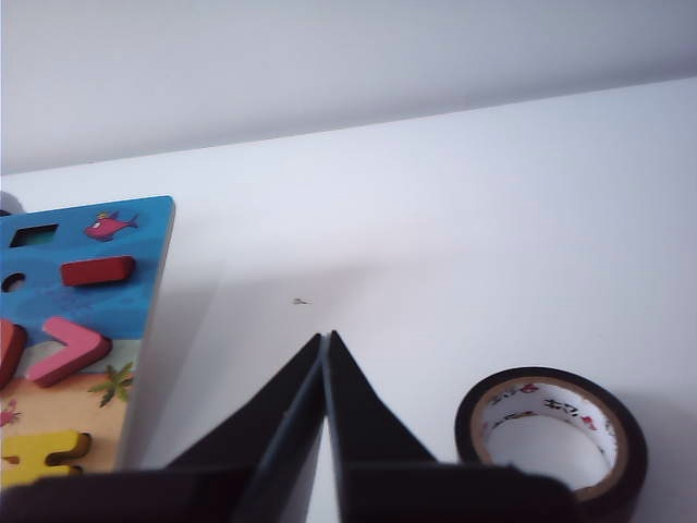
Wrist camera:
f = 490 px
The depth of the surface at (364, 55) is 19.9 inches.
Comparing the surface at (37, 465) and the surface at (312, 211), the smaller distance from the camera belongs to the surface at (37, 465).
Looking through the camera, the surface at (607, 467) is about 6.9 inches away.
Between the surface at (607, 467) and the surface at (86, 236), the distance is 10.7 inches.
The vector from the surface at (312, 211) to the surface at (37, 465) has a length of 9.5 inches.
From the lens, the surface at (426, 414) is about 8.3 inches away.
